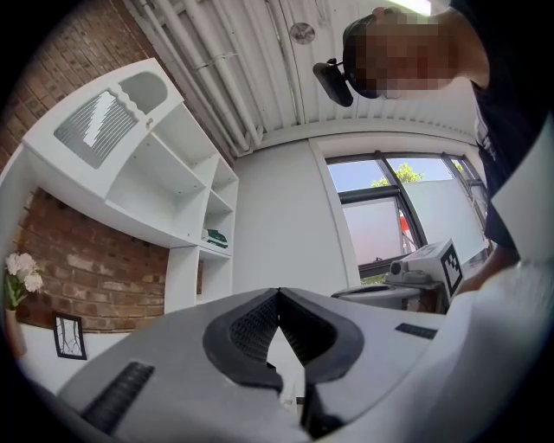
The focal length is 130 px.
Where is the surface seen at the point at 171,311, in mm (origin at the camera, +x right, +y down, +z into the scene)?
(-511, 434, 449)

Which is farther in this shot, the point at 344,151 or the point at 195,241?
the point at 344,151

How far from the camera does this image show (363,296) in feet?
0.373

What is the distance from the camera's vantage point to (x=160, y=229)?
382 millimetres

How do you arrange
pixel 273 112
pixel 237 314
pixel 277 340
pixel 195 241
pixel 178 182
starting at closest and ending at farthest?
pixel 237 314 → pixel 195 241 → pixel 178 182 → pixel 277 340 → pixel 273 112

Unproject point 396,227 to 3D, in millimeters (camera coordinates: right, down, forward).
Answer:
(1522, 90, 1338)

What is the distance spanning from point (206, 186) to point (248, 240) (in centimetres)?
67.3

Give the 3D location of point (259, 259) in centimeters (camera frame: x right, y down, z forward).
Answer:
(-16.7, 33.7, 111.9)

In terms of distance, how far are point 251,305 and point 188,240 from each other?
0.574m

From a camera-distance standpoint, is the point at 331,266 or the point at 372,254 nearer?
the point at 331,266

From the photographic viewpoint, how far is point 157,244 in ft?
1.740

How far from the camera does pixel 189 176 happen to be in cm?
58.8

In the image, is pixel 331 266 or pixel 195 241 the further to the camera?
pixel 331 266

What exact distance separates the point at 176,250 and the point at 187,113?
781mm

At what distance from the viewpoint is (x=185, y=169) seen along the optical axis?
544 millimetres

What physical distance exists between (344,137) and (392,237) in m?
1.506

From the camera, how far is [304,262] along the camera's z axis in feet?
3.357

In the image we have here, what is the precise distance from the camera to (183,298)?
462 millimetres

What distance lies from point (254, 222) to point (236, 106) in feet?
3.978

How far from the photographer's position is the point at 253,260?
112.7cm

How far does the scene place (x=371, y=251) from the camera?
1.319 m

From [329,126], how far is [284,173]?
1010 millimetres

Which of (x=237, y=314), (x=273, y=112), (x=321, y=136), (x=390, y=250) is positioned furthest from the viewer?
(x=321, y=136)
